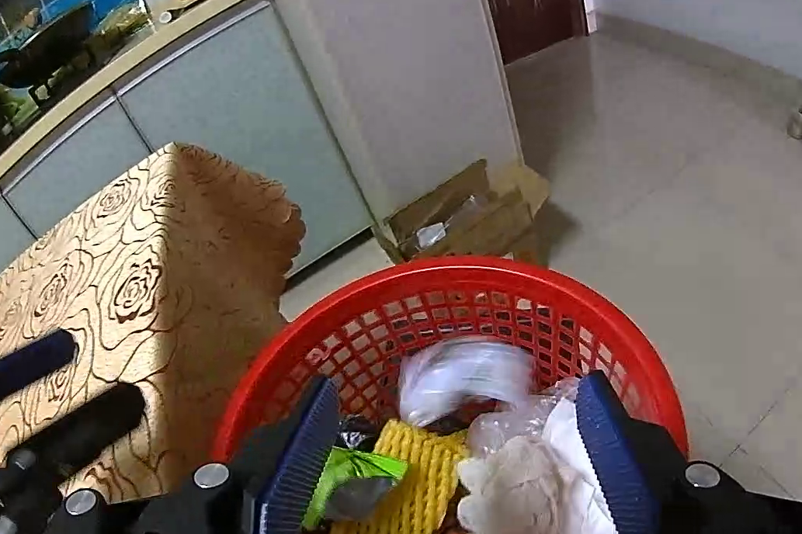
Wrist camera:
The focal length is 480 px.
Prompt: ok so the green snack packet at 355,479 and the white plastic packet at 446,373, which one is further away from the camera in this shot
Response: That's the white plastic packet.

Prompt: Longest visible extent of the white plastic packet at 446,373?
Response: That's around 3.0 inches.

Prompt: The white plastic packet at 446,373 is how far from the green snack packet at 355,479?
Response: About 3.3 inches.

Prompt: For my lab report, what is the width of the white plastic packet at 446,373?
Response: It's about 1.4 inches across.

